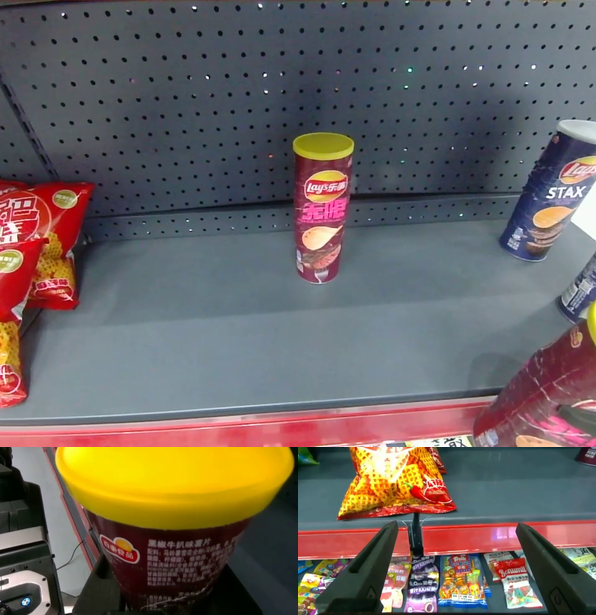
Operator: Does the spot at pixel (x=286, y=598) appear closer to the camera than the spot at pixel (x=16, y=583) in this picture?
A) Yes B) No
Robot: A
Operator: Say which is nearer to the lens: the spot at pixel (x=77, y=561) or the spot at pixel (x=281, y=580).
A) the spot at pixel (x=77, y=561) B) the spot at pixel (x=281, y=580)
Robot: B
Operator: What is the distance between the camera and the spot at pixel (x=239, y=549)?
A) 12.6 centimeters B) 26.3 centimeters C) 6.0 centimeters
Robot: B
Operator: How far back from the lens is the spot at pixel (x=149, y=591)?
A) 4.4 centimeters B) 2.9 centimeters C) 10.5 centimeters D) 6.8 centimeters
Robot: D
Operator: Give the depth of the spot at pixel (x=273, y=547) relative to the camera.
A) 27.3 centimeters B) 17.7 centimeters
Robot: A
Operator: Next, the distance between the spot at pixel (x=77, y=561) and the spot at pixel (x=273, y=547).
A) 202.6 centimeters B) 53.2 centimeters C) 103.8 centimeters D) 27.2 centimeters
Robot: C
